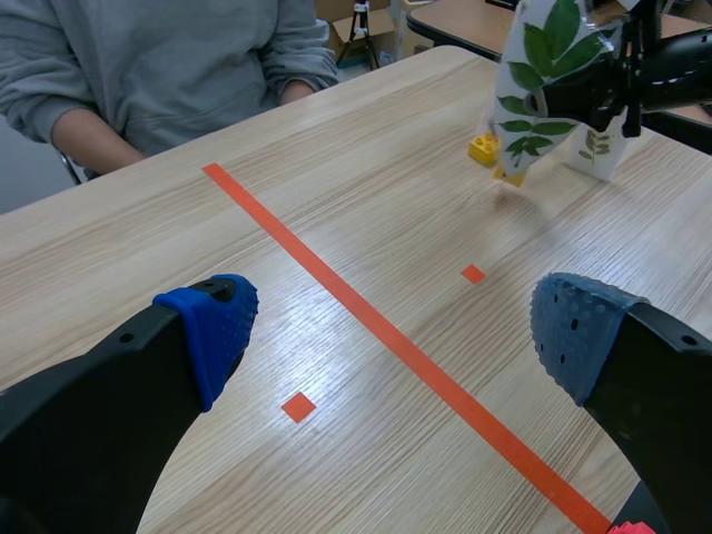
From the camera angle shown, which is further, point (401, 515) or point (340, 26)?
point (340, 26)

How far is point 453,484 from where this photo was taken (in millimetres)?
313

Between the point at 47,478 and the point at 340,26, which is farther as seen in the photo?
the point at 340,26

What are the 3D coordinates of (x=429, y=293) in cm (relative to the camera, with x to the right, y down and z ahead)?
(6.8, 1.6, 42.8)

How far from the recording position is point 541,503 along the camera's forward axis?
1.004 ft

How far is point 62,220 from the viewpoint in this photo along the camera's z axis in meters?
0.477

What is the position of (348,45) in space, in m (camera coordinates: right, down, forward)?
(-0.054, -1.115, 2.087)

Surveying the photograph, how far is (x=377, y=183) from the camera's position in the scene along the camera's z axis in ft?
1.763

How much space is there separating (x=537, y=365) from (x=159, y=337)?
0.358m

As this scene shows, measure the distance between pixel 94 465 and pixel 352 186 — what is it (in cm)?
48.2

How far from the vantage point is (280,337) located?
0.389 meters

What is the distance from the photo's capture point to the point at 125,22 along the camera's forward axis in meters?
0.606

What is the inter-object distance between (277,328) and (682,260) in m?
0.433

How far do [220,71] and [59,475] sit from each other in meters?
0.777

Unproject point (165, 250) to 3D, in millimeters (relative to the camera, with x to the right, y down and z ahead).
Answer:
(-203, -27, 452)

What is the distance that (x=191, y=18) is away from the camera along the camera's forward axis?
0.650 metres

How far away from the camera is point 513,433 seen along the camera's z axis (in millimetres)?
339

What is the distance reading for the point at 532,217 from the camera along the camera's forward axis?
504 millimetres

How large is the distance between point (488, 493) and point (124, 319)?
340 millimetres

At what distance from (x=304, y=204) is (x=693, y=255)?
0.435 meters

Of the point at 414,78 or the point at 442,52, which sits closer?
the point at 414,78

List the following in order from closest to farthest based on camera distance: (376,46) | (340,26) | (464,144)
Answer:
(464,144) < (340,26) < (376,46)

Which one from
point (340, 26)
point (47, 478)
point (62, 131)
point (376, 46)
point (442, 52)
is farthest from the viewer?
point (376, 46)
